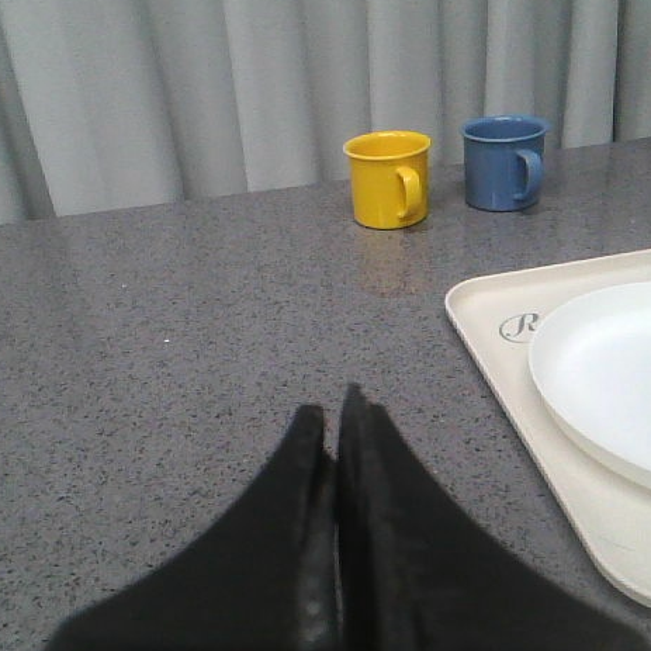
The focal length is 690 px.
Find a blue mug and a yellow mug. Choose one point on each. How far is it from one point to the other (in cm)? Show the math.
Blue mug: pixel (504, 145), depth ≈ 58.6 cm
Yellow mug: pixel (388, 159), depth ≈ 57.2 cm
Gap in the image plane ≈ 10.0 cm
Depth gap = 58.6 − 57.2 = 1.4 cm
Distance = √(gap in the image plane² + depth gap²) = √(10.0² + 1.4²) = 10.1 cm
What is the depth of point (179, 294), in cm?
53.2
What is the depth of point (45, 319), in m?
0.51
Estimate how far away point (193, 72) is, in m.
0.68
